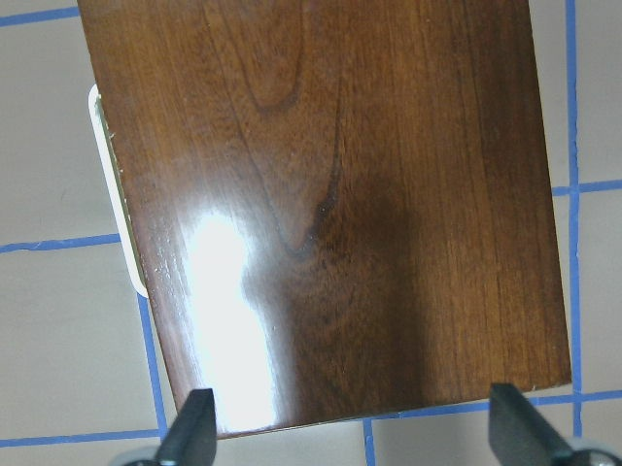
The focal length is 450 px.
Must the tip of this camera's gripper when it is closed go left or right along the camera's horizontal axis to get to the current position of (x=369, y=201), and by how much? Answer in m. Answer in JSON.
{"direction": "right", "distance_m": 0.022}

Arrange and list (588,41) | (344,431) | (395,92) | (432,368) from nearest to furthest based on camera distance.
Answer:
(395,92) → (432,368) → (588,41) → (344,431)

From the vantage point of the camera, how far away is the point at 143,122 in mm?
273

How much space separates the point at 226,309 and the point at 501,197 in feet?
0.605

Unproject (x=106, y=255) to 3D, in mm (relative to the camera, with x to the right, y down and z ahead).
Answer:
(-234, 24, 509)

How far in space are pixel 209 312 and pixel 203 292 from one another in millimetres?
13

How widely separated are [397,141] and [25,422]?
0.559m

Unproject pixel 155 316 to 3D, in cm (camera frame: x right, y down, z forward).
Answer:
(-10.3, 5.3, 29.2)

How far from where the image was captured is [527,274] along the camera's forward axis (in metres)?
0.281

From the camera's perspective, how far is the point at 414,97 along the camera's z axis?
0.879 ft

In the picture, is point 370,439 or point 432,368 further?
point 370,439

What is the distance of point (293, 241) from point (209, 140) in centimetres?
8.0

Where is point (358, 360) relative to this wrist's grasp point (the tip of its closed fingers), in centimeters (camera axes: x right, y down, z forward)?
(1.6, 2.4, 13.3)

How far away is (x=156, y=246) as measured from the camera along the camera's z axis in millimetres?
284

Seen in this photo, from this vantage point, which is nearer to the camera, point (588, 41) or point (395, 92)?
point (395, 92)

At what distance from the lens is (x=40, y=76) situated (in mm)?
485

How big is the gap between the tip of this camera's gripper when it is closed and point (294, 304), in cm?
13.1

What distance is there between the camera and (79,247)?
0.509 meters

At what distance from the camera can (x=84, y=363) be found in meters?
0.528

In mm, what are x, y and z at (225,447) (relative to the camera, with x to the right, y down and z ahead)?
(-104, 252, 535)

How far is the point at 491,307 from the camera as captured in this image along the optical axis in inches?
11.22

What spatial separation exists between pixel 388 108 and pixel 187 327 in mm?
187

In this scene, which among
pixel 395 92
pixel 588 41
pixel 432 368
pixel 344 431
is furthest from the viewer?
pixel 344 431

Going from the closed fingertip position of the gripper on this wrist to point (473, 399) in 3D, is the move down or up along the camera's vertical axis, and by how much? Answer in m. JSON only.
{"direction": "down", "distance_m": 0.051}

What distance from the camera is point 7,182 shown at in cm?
50.2

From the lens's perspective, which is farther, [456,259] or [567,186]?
[567,186]

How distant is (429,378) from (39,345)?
462 mm
